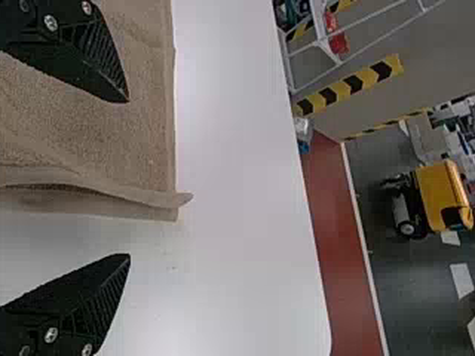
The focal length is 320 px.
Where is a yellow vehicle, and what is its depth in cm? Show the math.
Position in the image: (429, 196)
Endpoints: (418, 168), (438, 231)
Apparent size = sqrt((438 - 418)^2 + (231 - 168)^2) = 66 px
Actual size ≈ 73.9 cm
Distance from the camera = focal length * actual size / apparent size = 320 * 73.9 / 66 = 358.3 cm
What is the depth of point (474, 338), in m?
5.288
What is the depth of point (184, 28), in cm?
41.6
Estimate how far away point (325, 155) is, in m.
2.725
